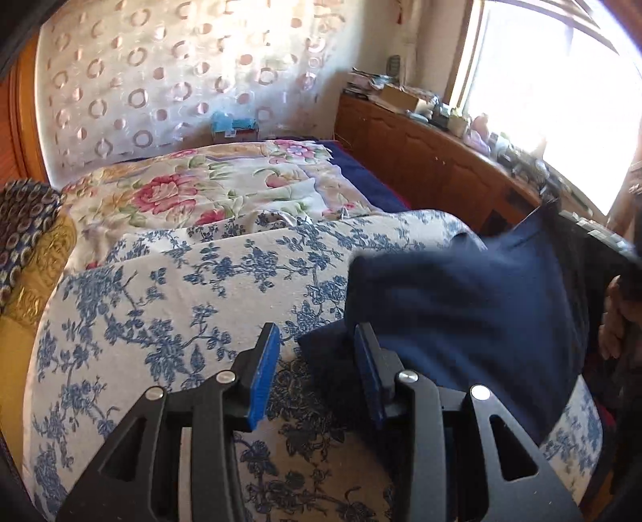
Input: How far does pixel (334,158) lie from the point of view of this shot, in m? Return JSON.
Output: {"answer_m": 1.115}
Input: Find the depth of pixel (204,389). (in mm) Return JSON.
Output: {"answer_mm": 67}
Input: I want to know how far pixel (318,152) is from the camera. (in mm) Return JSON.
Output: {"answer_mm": 1125}
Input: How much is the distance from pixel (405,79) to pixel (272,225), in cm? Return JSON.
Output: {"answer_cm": 176.8}
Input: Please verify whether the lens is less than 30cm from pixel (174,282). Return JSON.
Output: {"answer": true}
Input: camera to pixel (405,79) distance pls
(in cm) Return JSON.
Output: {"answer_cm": 139.4}
